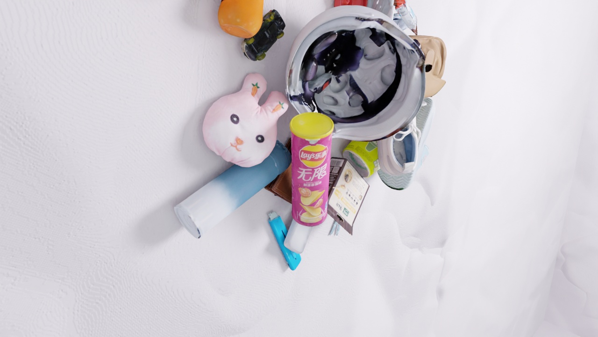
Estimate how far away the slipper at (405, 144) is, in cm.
103.5
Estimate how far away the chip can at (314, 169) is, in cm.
75.6
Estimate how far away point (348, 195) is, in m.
0.880
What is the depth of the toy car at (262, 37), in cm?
69.5
